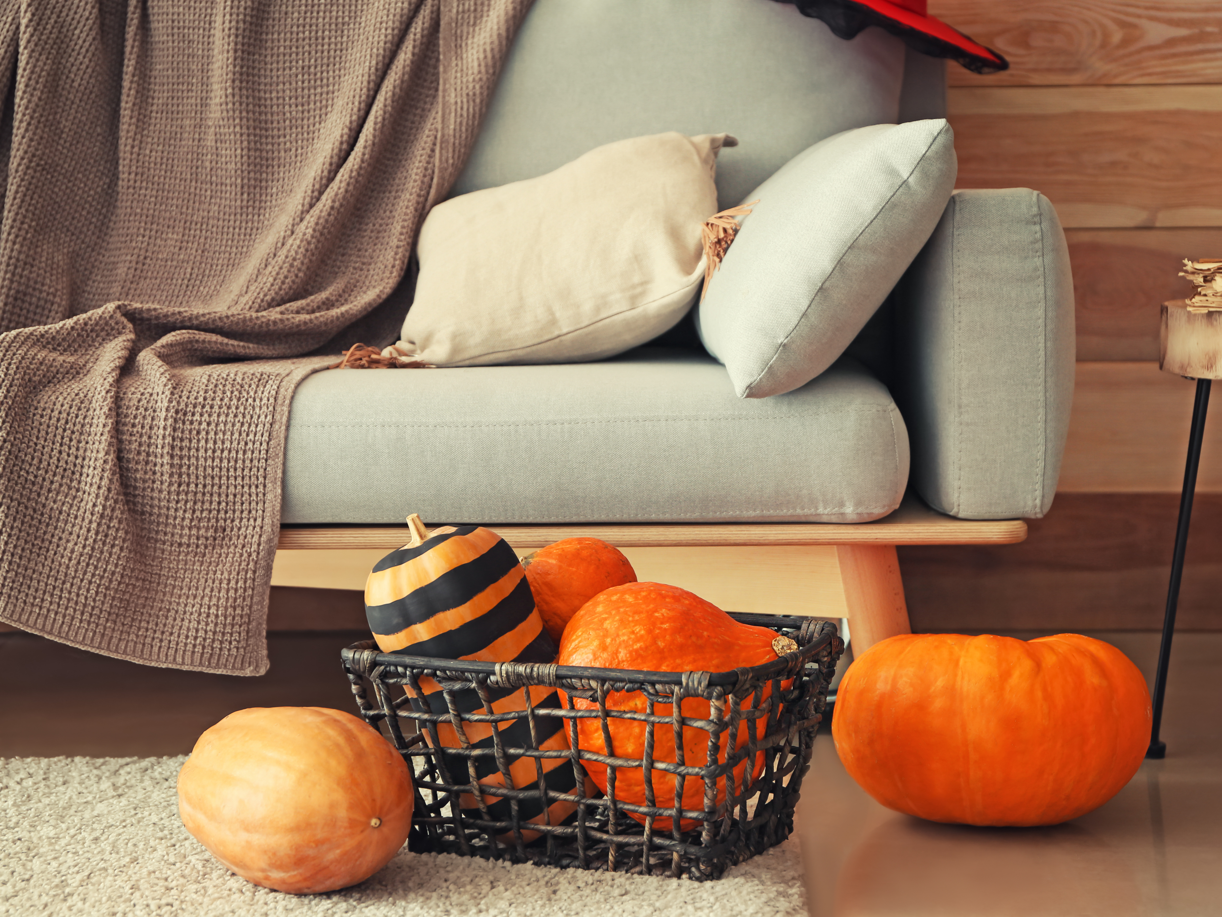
The large orange pumpkin on floor at (993, 726) lies at roughly 1.72 m from the camera.
The depth of the black and orange striped pumpkin at (474, 625) is 1.59 m.
The distance from the sofa seat cushion at (593, 448) to the beige throw pillow at (566, 257) is 0.35 m.
Seen from the camera, of the grey throw pillow at (824, 252) and the black woven wire basket the further one is the grey throw pillow.
In this image, the depth of the sofa seat cushion at (593, 448) is roughly 1.95 m.
Looking at the spot at pixel (1155, 51) and the beige throw pillow at (566, 257), what sits nearer the lens is the beige throw pillow at (566, 257).
Seen from the camera, the spot at pixel (945, 290) lies at a depth of 1.95 m.
Behind the spot at pixel (404, 458), at a greater camera distance, sits the spot at pixel (161, 172), by 0.54 m.
